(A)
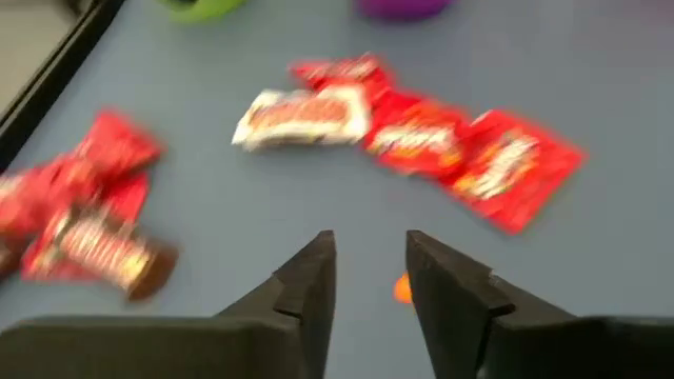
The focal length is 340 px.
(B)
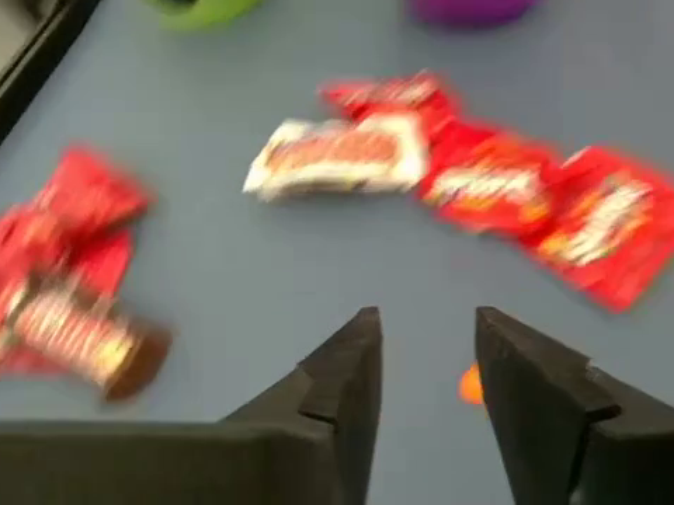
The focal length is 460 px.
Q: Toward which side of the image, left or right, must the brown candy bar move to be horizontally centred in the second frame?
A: Right
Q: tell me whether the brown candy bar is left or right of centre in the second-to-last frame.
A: Left
